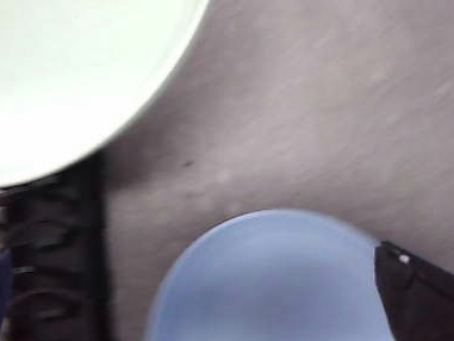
**Gripper vs the green plate at (43, 17) in the camera picture: move up or move down to point straight at it? Reply in plain English.**
It has to go up to point at the green plate at (43, 17).

**Which way and how far, on each of its three axes, should the hand travel to reach the black rack at (48, 308)? Roughly is fine. Reply in plain English.**
Head 5 in left, 8 in down and 10 in forward.

**How far ahead, along the approach direction, is the blue plate at (274, 327) from the gripper fingers? Roughly is fine. Reply in plain English.**
Looks like 7 in.

**Compute the lateral displacement of the blue plate at (274, 327) from the center of the fingertips. Roughly is fine. Reply in plain English.**
About 2 in right.

**Suppose you drive the end effector forward by 20 in. Would you still come up short of the green plate at (43, 17)? Yes or no?**
No.

**can u tell if the green plate at (43, 17) is left or right of gripper
Reply in plain English.**
Left, judging by the image.

